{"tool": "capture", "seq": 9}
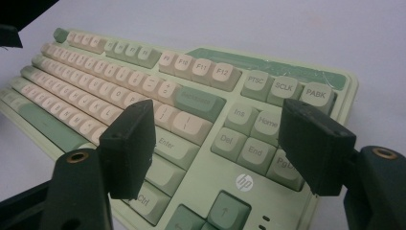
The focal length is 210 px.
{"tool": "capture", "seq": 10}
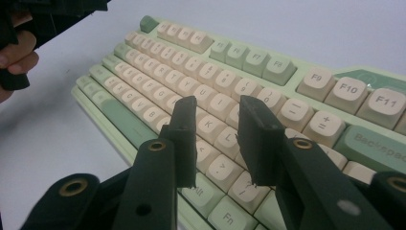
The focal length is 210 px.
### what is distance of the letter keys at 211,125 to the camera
14.5 cm

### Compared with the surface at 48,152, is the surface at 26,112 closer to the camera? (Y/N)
N

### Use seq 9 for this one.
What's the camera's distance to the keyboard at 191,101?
15.3 cm

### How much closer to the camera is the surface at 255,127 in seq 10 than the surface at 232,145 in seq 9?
4.4 cm

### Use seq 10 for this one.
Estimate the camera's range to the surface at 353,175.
10.2 cm

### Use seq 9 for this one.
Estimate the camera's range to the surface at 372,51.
17.2 cm

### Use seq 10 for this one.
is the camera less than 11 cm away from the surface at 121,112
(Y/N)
N

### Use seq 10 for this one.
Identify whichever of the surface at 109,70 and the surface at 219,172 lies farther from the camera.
The surface at 109,70

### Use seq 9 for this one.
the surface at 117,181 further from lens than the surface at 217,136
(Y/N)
N

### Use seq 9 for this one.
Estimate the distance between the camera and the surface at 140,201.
12.8 cm

